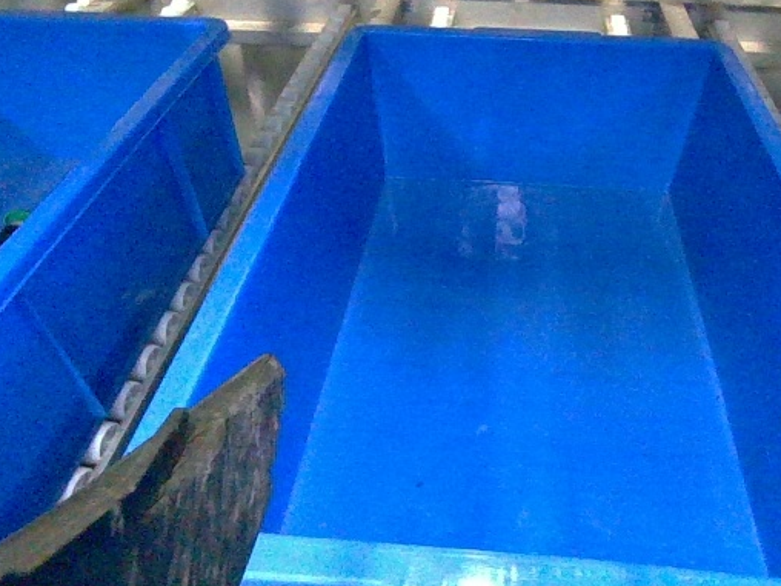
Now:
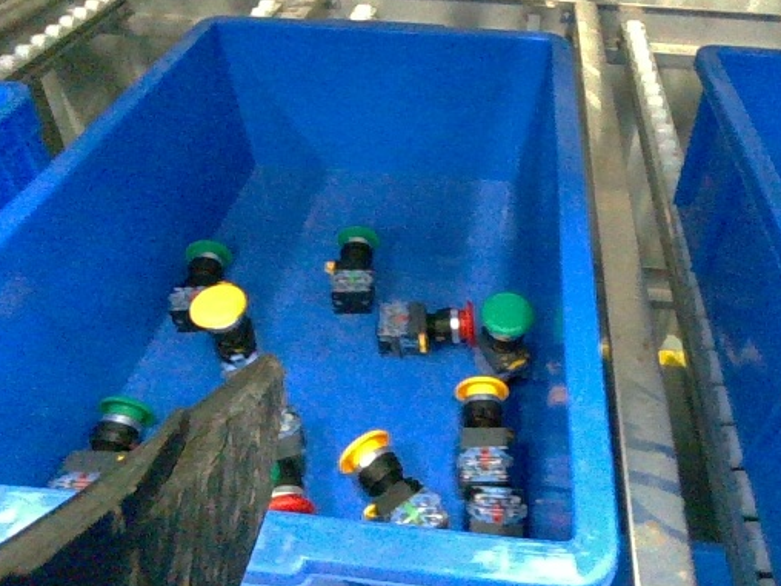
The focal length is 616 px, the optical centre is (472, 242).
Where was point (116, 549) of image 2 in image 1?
on the gripper
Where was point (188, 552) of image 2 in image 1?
on the gripper
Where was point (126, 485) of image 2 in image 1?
on the gripper
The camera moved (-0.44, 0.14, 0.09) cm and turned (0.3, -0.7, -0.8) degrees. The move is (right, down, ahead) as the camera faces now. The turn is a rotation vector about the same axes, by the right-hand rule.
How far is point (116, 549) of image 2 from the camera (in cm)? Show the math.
Match in image 1: it moves with the camera, so can't triangulate
Estimated depth: about 6.2 cm
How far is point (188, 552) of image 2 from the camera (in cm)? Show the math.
Match in image 1: it moves with the camera, so can't triangulate
Estimated depth: about 7.4 cm
